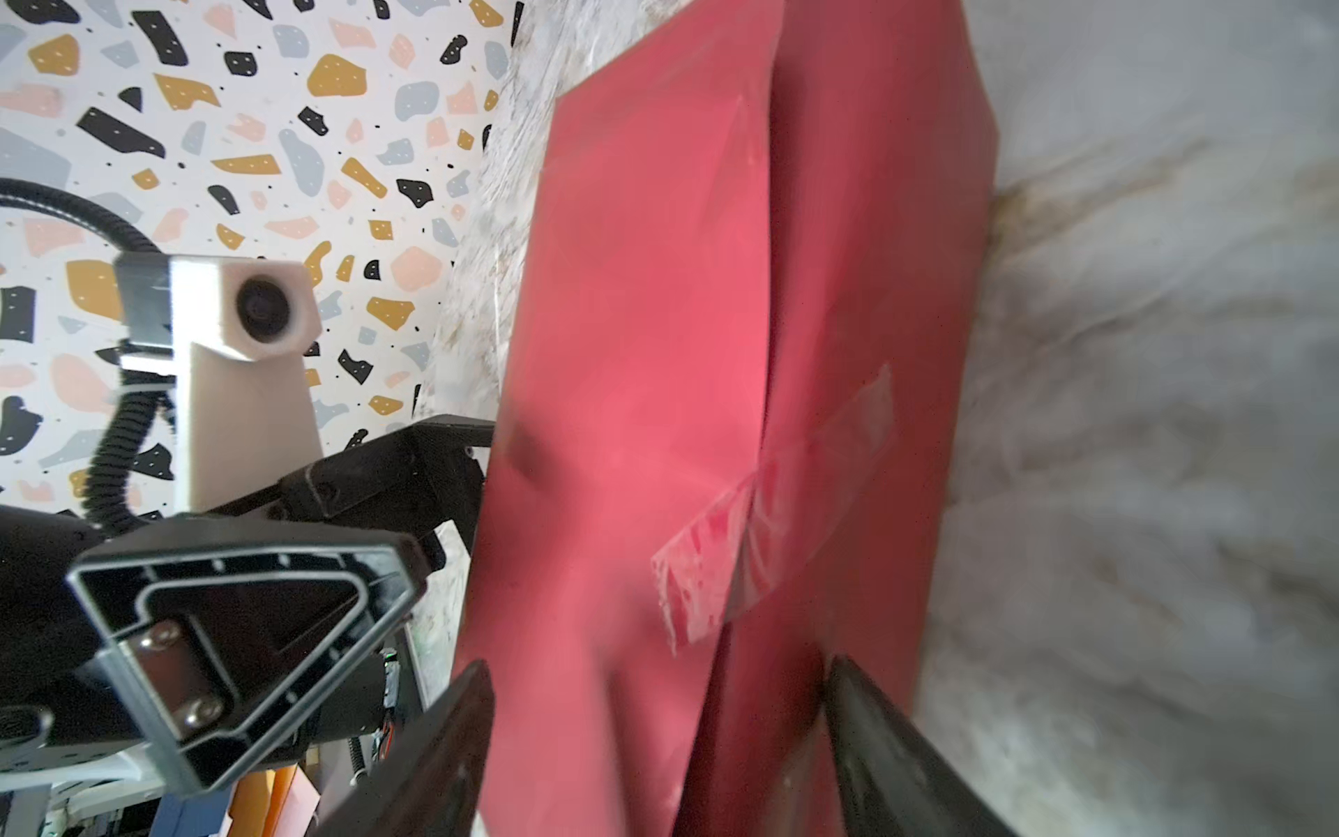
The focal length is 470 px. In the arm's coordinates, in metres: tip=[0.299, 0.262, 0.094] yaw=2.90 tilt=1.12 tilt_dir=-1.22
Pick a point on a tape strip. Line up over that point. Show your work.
Tape strip: pixel (775, 507)
Where the gripper would land: (654, 680)
Error right in the picture ≈ 0.035 m
Error up in the picture ≈ 0.027 m
Picture right, in the arm's axes = (cos(yaw), sin(yaw)) = (cos(2.90), sin(2.90)) = (-0.971, 0.239)
Picture up, in the arm's axes = (-sin(yaw), cos(yaw)) = (-0.239, -0.971)
Move = error right · picture right + error up · picture up = 0.035 · (-0.971, 0.239) + 0.027 · (-0.239, -0.971) = (-0.040, -0.018) m
New position = tip + move = (0.299, 0.262) + (-0.040, -0.018) = (0.259, 0.244) m
Distance to move = √((-0.040)² + (-0.018)²) = 0.044 m
Already lined up (within 0.02 m)? 0.044 ≥ 0.02, so no
